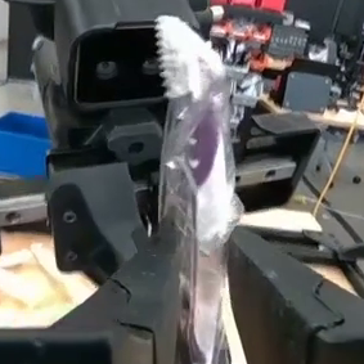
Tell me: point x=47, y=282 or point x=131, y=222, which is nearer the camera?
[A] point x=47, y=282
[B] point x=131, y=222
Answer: B
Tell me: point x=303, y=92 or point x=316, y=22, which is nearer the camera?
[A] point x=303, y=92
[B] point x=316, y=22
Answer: A
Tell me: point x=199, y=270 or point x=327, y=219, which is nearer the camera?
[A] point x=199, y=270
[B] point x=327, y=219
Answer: A
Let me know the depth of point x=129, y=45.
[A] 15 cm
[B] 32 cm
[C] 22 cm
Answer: A
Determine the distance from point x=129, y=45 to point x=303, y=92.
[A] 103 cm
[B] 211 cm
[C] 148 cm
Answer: B
